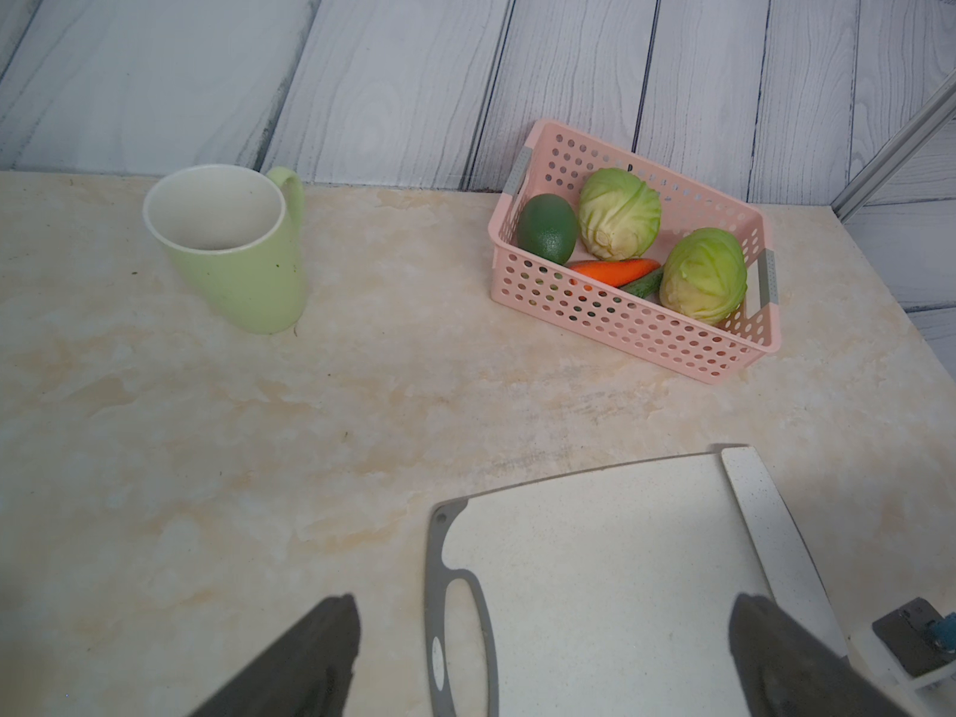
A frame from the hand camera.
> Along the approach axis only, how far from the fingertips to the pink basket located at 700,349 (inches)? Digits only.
11.7
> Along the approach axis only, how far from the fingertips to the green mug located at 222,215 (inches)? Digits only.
10.1
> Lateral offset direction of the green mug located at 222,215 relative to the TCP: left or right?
left
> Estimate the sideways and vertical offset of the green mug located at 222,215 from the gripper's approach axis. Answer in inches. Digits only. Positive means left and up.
[9.1, 2.0]
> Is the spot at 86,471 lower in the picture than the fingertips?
no
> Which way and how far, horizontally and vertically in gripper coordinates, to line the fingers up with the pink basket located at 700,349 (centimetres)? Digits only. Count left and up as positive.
[-16.6, -6.9]
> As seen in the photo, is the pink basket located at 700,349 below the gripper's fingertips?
no
